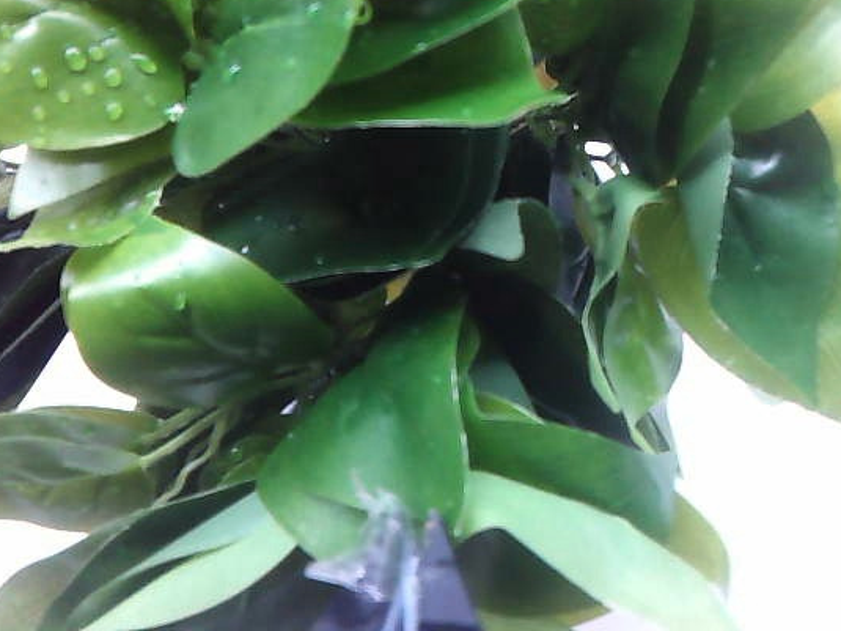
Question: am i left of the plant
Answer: Nope

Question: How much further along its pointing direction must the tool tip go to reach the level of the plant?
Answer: 56mm

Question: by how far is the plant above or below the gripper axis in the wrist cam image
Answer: 16mm up

